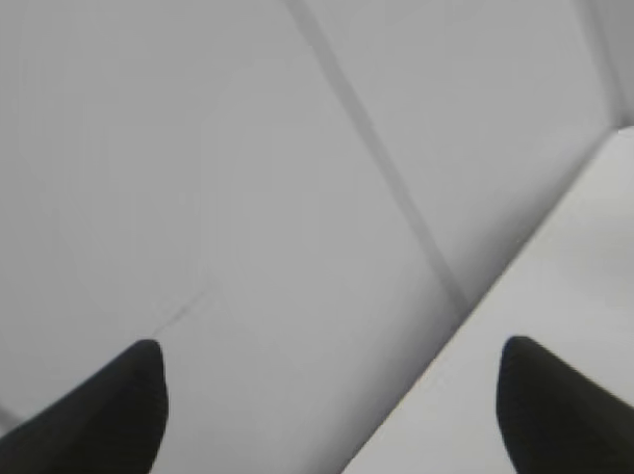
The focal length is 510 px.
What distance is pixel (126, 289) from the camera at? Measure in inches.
15.6 inches
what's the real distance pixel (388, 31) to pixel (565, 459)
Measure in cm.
46.9 centimeters
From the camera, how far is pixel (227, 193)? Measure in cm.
43.1 centimeters
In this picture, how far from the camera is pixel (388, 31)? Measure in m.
0.494 meters
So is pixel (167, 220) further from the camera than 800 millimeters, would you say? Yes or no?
No
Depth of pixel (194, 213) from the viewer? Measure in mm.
418 millimeters
